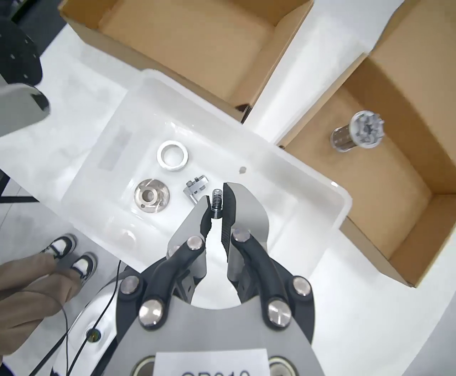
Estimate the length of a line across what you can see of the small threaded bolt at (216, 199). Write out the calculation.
Physical size ≈ 2.0 cm
Edges: (215, 218), (217, 189)
Apparent size = √((217 − 215)² + (218 − 189)²) = 29 px
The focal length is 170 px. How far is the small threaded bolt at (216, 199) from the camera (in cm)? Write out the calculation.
Depth = focal length × physical size ÷ apparent size = 170 × 2.0 ÷ 29 = 11.7 cm
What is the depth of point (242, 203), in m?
0.095
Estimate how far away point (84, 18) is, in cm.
24.5
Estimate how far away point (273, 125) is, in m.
0.296
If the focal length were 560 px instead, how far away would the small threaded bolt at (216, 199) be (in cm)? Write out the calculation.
Depth = focal length × physical size ÷ apparent size = 560 × 2.0 ÷ 29 = 38.6 cm
